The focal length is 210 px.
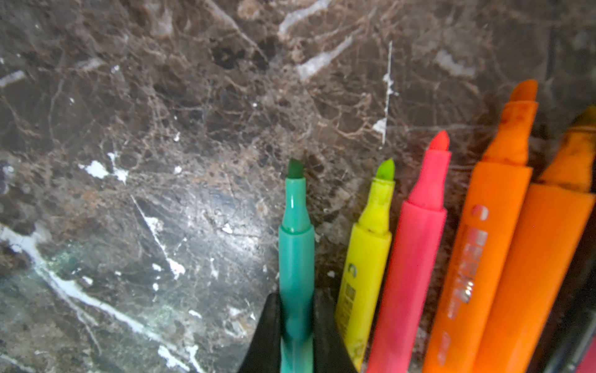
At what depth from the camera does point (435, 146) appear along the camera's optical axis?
0.244 ft

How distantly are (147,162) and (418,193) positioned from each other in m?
0.115

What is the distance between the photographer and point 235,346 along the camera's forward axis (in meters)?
0.109

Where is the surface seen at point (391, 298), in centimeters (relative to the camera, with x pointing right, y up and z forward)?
(3.9, -4.3, 8.5)

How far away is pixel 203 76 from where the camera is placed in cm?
8.6

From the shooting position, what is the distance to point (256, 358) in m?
0.060

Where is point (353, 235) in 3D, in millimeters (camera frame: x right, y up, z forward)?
(22, -18, 82)

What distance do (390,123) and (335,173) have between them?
0.093 ft

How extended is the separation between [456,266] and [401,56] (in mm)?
79

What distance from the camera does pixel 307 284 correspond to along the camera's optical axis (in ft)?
0.271

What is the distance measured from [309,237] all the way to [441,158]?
54mm

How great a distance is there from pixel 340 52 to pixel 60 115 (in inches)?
4.99

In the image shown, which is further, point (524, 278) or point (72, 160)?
point (72, 160)

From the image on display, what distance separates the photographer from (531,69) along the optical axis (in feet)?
0.246

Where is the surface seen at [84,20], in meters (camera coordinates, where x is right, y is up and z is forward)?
(-0.088, 0.064, 0.087)

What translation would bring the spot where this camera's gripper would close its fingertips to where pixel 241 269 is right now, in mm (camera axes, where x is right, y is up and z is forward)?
(-27, 13, 5)

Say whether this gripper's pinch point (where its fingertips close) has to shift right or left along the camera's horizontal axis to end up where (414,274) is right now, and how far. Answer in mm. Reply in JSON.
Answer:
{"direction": "right", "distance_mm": 44}

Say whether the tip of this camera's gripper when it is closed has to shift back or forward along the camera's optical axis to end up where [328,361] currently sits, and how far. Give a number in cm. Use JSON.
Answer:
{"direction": "back", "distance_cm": 3.6}

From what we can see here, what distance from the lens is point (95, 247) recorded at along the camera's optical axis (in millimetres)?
106

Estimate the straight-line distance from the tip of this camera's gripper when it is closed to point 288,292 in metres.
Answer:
0.017

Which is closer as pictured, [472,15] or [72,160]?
[472,15]

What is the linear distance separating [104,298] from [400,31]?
182 mm

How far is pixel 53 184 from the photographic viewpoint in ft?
0.334

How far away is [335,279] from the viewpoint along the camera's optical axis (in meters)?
0.097
